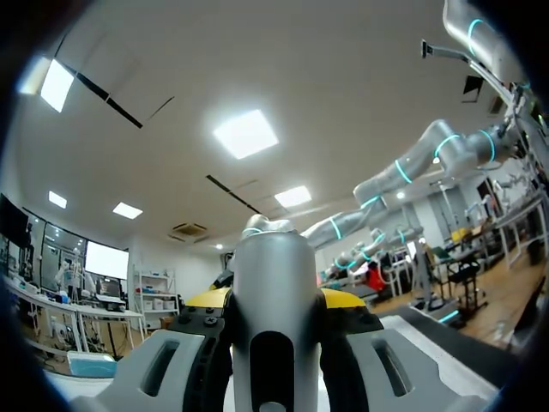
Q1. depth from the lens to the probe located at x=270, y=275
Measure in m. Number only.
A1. 0.086

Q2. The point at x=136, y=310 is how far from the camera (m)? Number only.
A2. 2.862

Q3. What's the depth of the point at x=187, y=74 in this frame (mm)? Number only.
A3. 1133

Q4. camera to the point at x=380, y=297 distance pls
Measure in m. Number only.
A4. 3.622

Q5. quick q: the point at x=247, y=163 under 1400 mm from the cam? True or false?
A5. false

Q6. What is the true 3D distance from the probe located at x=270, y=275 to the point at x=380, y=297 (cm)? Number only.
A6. 480.0

